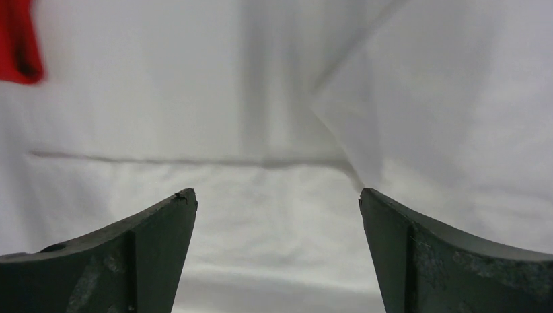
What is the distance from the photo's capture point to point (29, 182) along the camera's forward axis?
367 mm

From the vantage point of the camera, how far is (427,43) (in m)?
0.162

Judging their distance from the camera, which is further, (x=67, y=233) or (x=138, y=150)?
(x=67, y=233)

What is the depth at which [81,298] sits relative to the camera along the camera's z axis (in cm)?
6.5

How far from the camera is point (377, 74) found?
0.177 metres

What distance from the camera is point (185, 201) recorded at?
132 millimetres

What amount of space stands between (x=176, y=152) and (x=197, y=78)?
0.070 m

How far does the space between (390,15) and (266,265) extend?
8.27 inches

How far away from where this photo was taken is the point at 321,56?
18.6 centimetres

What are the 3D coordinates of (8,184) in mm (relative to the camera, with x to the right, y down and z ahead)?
(-359, 37, 388)

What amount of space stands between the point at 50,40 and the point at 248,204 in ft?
0.810

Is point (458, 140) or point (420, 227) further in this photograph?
point (458, 140)

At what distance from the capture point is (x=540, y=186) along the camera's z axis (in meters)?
0.160

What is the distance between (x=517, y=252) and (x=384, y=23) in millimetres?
140

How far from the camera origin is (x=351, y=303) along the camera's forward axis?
0.231 metres

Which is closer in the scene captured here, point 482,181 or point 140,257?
point 140,257

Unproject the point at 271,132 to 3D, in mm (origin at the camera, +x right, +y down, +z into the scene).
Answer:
(-4, -17, 215)

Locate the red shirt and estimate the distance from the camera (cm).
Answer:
(12, 38), 27.2 cm
